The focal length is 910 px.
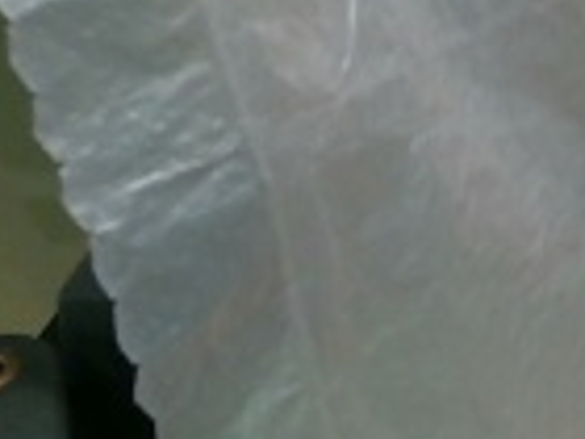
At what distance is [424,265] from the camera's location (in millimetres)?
83

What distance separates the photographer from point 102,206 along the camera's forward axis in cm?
7.6

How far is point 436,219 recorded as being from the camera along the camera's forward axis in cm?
8.4

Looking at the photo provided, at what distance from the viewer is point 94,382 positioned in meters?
0.079

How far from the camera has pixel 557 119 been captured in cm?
9.5

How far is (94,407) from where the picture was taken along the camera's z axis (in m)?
0.079

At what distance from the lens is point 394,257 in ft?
0.269

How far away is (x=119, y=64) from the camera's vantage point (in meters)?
0.076

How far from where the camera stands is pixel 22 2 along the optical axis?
74mm
